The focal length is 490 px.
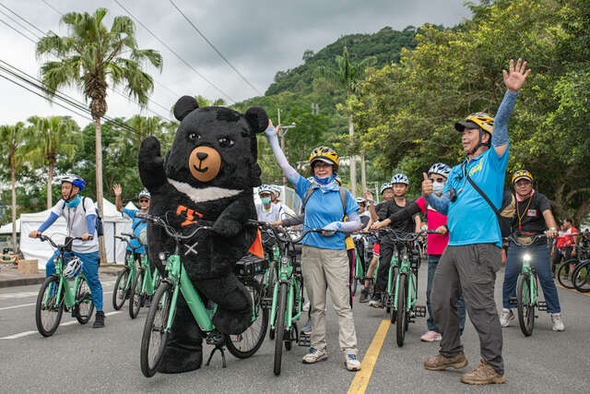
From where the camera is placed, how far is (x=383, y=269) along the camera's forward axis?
7.62 m

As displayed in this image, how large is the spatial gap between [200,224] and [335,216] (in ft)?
4.39

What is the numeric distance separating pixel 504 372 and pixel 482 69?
50.3ft

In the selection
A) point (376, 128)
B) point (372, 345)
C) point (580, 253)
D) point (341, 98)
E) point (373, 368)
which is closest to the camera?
point (373, 368)

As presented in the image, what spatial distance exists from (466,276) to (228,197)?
7.79 ft

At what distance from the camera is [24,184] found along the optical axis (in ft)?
139

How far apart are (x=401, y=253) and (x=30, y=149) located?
26.0 m

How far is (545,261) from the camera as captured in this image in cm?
674

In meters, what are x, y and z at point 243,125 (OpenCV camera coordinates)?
(-0.54, -0.75, 5.18)

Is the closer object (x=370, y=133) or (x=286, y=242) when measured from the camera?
(x=286, y=242)

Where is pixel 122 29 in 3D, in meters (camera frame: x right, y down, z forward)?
(-6.34, -6.12, 18.03)

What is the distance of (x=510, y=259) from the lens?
6941mm

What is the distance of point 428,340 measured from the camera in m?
5.81

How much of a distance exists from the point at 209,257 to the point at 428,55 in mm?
18562

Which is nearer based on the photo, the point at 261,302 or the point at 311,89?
the point at 261,302

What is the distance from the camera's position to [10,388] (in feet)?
13.4

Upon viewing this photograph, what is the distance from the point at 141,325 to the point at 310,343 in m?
3.10

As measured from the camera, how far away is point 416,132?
19750 millimetres

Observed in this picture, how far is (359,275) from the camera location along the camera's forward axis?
984 cm

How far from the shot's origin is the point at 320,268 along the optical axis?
16.1 feet

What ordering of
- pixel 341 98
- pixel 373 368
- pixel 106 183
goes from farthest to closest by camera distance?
pixel 341 98
pixel 106 183
pixel 373 368

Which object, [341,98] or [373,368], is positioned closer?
[373,368]

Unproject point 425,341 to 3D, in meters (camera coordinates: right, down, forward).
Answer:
(1.54, 1.71, 5.82)
